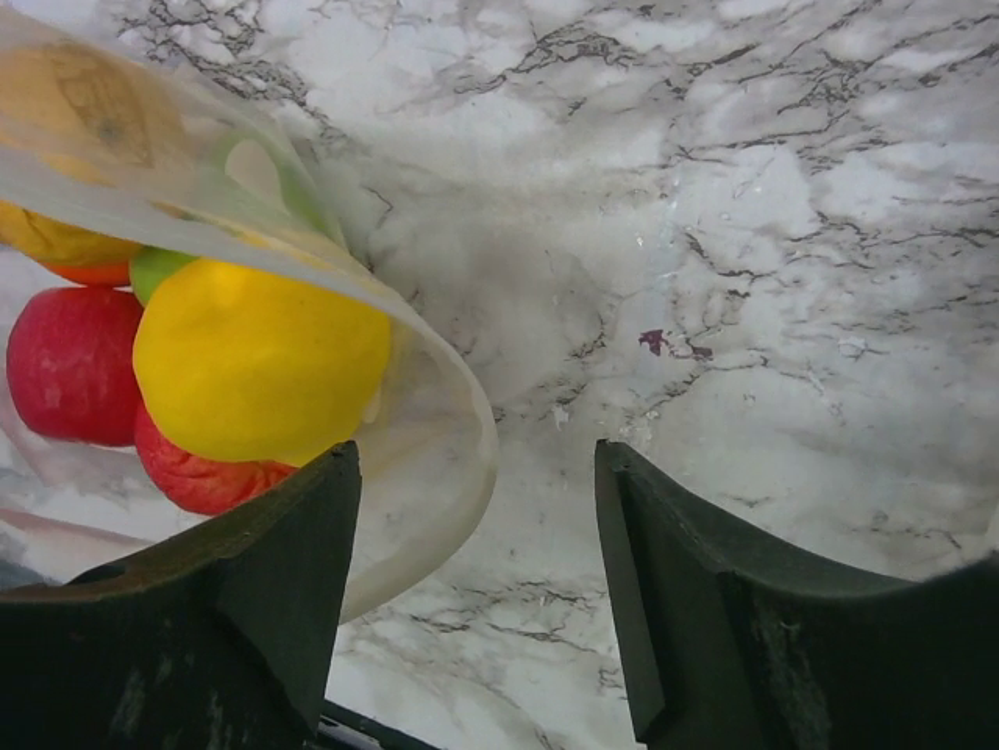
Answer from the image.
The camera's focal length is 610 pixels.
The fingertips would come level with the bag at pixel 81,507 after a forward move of 10.3 cm.
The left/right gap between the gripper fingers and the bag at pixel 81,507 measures 25.7 cm left.
